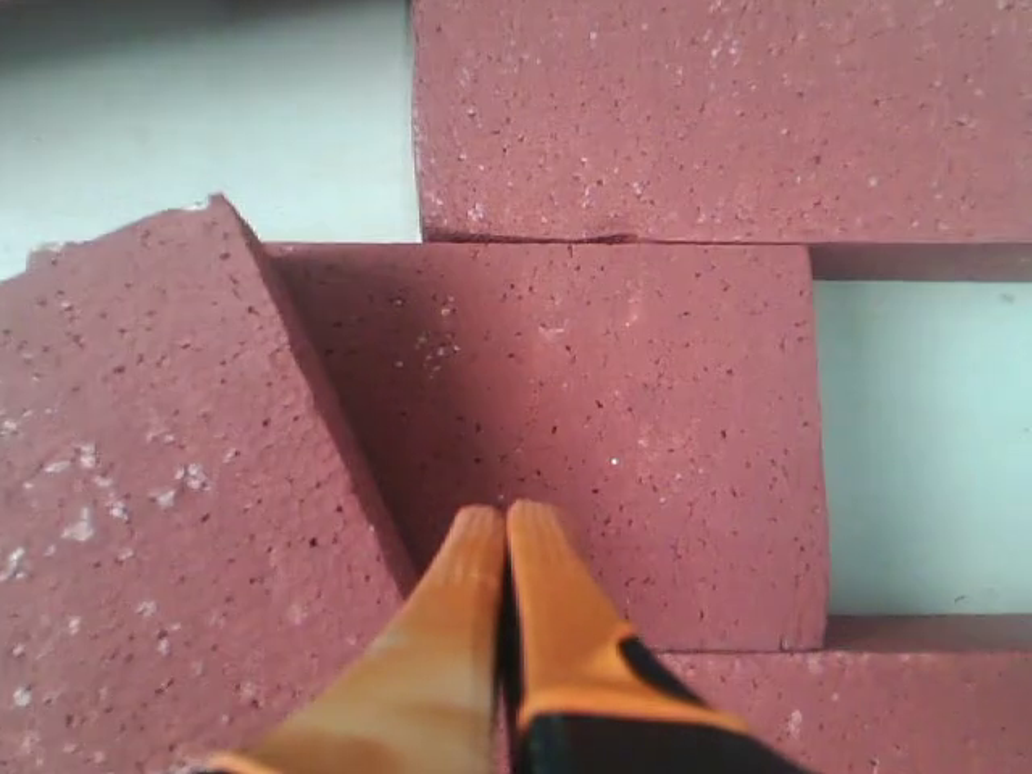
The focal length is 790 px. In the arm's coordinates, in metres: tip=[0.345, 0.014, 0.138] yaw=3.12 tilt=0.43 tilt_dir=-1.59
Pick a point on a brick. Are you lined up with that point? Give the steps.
Brick: pixel (199, 560)
Going straight down, the gripper lands at: (504, 488)
Error right in the picture: about -0.068 m
Error up in the picture: about -0.011 m
Picture right, in the arm's axes = (cos(yaw), sin(yaw)) = (cos(3.12), sin(3.12)) = (-1.000, 0.022)
Picture up, in the arm's axes = (-sin(yaw), cos(yaw)) = (-0.022, -1.000)
Move = error right * picture right + error up * picture up = -0.068 * (-1.000, 0.022) + (-0.011) * (-0.022, -1.000) = (0.068, 0.010) m
Goal = tip + move = (0.345, 0.014) + (0.068, 0.010) = (0.413, 0.024) m
Distance to move = sqrt(0.068^2 + 0.010^2) = 0.069 m
Lined up (within 0.02 m)? 0.069 >= 0.02, so no
